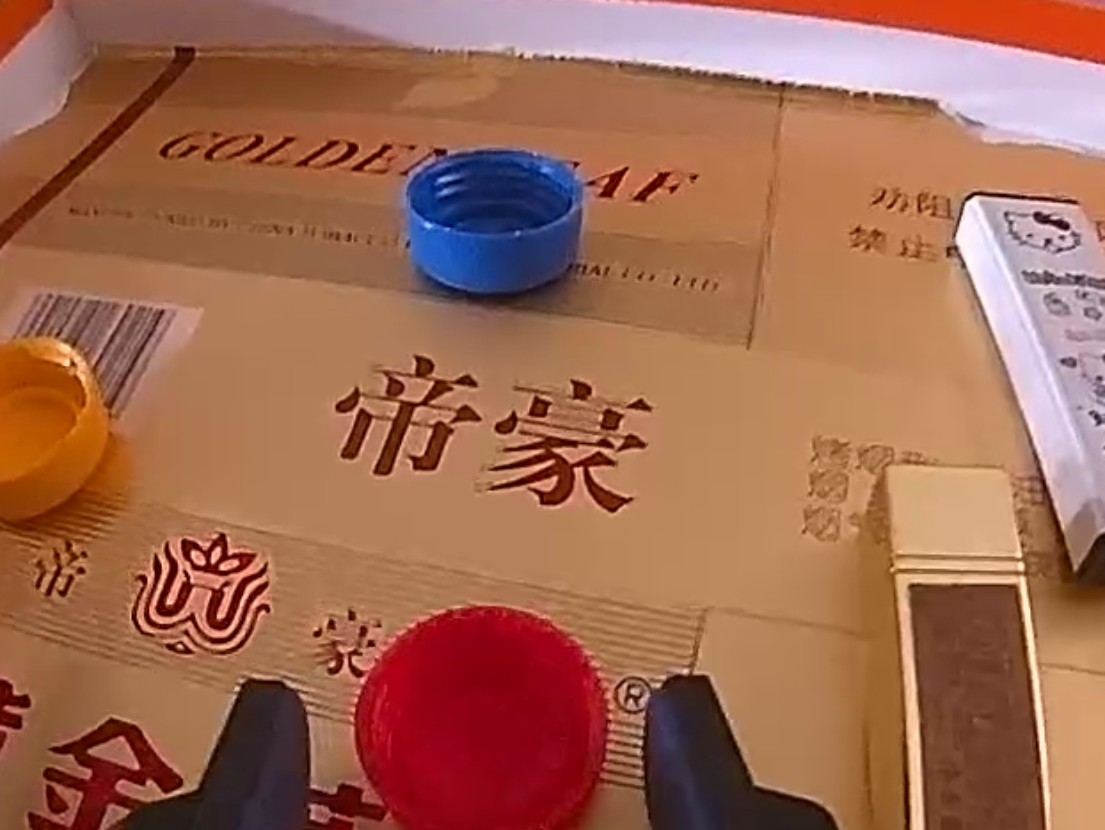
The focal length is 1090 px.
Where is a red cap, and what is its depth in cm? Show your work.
Location: (484, 754)
Edges: (354, 735), (608, 735)
Size in pixels = 608 - 354 = 254 px
True size ≈ 3.0 cm
Distance = focal length * true size / size in pixels = 1090 * 3.0 / 254 = 12.9 cm
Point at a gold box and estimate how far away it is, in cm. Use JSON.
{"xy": [972, 688], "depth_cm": 11.5}
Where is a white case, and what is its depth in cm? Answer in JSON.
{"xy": [1093, 381], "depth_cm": 14.8}
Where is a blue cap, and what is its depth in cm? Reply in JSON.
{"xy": [492, 221], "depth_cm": 18.7}
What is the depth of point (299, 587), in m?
0.153
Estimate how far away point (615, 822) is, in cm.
12.9
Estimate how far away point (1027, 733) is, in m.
0.111
